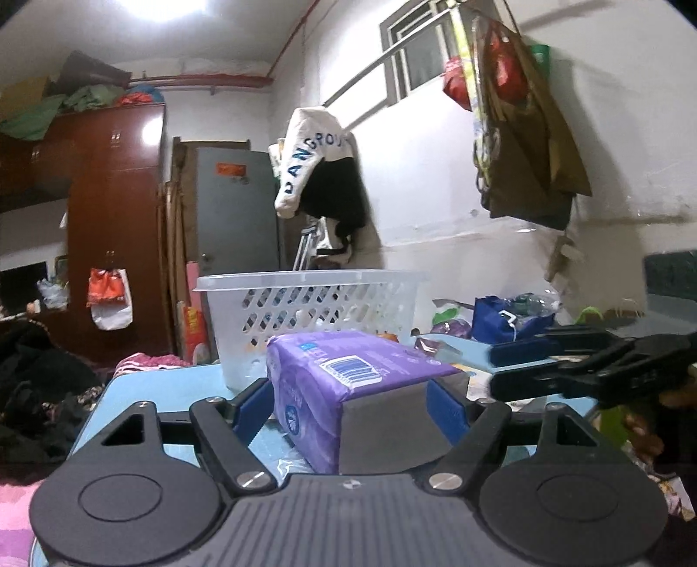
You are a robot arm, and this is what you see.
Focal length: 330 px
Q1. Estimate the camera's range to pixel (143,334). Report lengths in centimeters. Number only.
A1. 209.9

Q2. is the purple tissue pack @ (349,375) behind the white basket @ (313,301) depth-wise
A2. nope

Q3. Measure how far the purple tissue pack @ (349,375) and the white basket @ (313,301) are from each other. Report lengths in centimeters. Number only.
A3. 19.2

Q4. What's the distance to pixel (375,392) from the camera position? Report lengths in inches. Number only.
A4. 6.5

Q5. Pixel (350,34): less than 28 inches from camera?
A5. nope

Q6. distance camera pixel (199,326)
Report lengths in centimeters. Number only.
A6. 250.2

